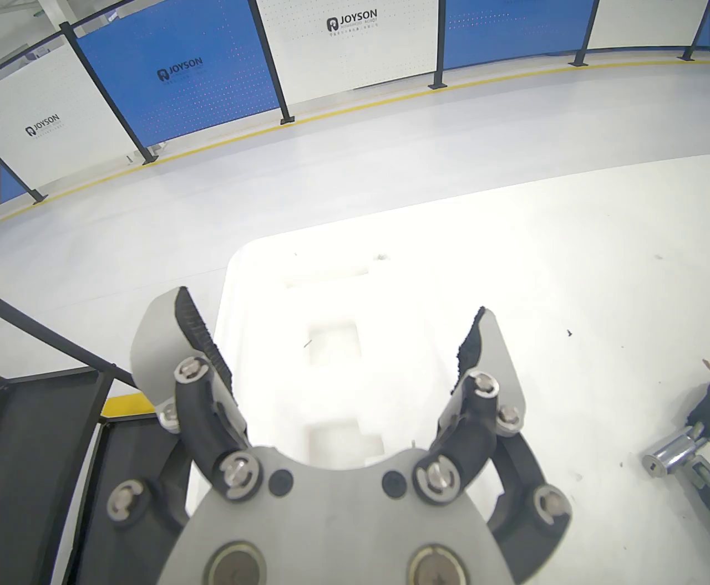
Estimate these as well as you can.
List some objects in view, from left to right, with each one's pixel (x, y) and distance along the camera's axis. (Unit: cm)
1. blue partition panel: [173, 68], 193.4 cm
2. white partition panel: [319, 49], 197.3 cm
3. blue partition panel: [477, 31], 197.9 cm

